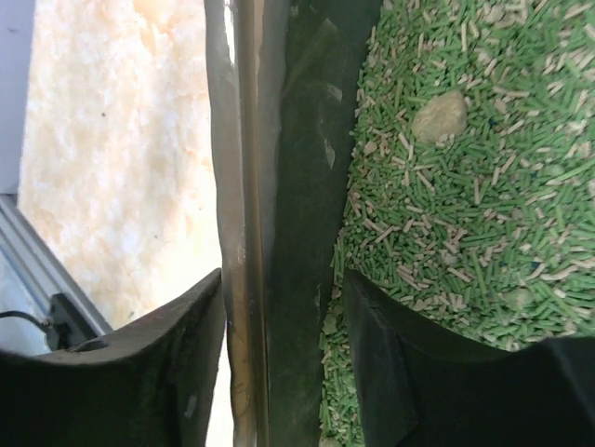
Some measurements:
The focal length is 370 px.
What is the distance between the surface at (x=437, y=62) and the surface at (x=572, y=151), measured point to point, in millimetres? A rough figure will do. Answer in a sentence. My estimate is 54 mm.
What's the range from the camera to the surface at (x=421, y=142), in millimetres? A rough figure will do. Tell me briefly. Maybe 135 mm.
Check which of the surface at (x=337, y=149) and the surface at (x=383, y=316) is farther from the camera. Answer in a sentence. The surface at (x=337, y=149), it's more distant.
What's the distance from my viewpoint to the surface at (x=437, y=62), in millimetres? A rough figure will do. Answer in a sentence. I'd say 132 mm.
